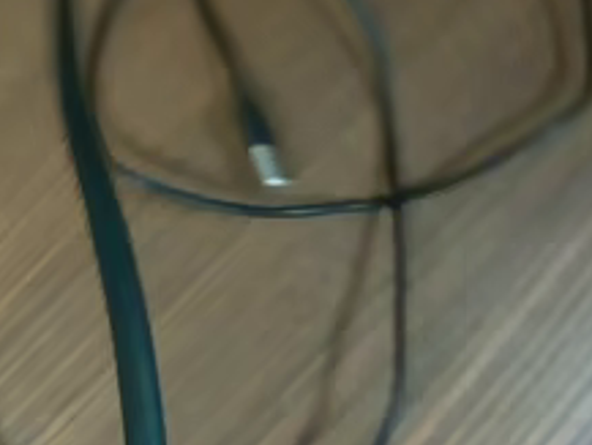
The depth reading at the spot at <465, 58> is 12.4 inches.
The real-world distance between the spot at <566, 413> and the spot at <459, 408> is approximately 1.3 inches.
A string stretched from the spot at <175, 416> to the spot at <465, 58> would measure 6.1 inches.
